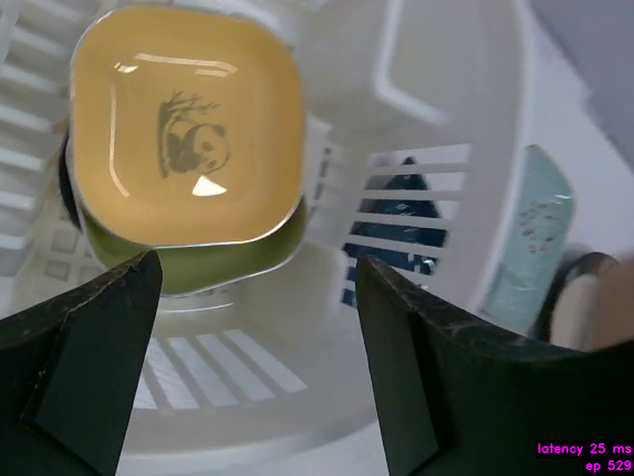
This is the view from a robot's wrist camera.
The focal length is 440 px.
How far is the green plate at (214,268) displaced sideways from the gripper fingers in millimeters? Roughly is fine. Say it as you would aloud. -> thirty-one millimetres to the left
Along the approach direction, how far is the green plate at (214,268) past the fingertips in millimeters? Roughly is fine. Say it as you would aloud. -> sixty-six millimetres
